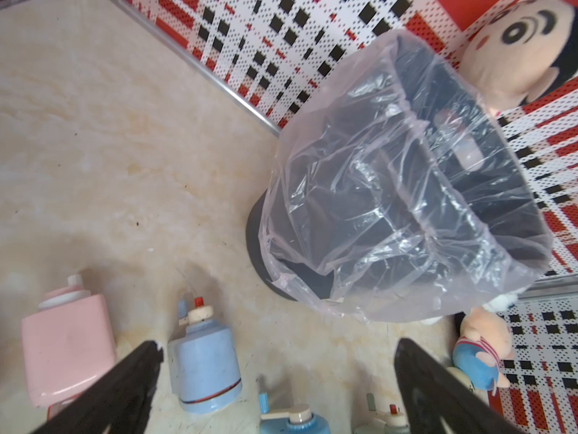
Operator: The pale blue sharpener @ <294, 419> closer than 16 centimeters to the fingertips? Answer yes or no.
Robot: No.
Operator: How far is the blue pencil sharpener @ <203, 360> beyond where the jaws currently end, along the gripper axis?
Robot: 8.2 centimeters.
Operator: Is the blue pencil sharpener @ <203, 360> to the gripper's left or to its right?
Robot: Left.
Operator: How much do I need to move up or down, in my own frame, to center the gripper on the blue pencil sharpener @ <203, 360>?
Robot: Down: 12.6 centimeters.
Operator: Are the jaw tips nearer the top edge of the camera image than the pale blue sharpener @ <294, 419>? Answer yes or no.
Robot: Yes.
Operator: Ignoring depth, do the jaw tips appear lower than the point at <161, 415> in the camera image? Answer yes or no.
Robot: No.
